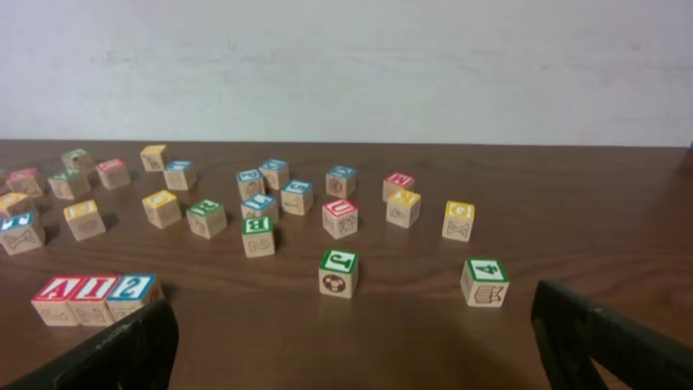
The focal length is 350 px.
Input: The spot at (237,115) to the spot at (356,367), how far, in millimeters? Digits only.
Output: 483
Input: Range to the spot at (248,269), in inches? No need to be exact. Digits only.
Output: 14
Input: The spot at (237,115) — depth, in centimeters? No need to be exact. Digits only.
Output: 61
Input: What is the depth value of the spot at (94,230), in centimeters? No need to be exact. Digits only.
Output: 40
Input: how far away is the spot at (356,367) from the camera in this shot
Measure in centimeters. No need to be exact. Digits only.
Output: 26
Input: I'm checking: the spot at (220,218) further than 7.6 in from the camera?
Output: yes
